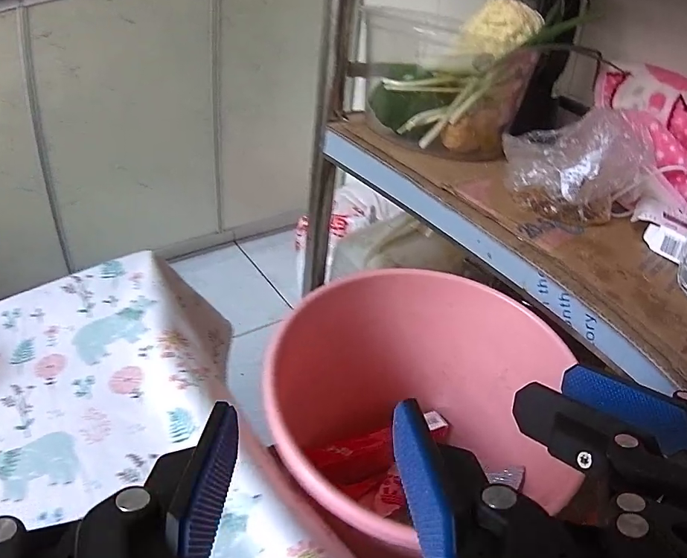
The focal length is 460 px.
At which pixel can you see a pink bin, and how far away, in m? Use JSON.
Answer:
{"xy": [360, 357], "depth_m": 0.382}

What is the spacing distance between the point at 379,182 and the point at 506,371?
0.267 meters

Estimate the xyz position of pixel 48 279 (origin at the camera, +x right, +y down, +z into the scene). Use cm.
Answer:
(-68.7, -0.6, 91.2)

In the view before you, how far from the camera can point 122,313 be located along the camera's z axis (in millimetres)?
302

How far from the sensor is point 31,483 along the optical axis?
0.195 meters

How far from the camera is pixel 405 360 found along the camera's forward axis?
0.406m

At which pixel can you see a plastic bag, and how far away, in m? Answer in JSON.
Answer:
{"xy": [576, 164], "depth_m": 0.364}

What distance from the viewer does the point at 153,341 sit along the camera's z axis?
0.928 feet

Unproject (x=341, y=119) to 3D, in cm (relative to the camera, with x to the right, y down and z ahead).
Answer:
(-0.1, -20.9, 57.6)

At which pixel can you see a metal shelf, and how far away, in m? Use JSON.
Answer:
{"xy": [568, 254], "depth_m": 0.367}

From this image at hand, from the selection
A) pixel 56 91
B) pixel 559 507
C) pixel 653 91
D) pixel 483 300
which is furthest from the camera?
pixel 56 91

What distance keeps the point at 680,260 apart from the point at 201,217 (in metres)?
1.013

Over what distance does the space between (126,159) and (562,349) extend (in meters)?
0.908

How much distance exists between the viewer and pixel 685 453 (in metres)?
0.092

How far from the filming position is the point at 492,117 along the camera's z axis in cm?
48.6

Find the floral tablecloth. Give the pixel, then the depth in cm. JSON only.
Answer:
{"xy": [62, 387], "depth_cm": 24.9}

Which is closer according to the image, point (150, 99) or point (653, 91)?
point (653, 91)

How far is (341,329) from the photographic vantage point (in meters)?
0.354

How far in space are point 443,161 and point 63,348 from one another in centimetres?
42.1

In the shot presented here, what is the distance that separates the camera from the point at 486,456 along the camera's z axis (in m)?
0.396

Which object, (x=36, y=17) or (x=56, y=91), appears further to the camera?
(x=56, y=91)
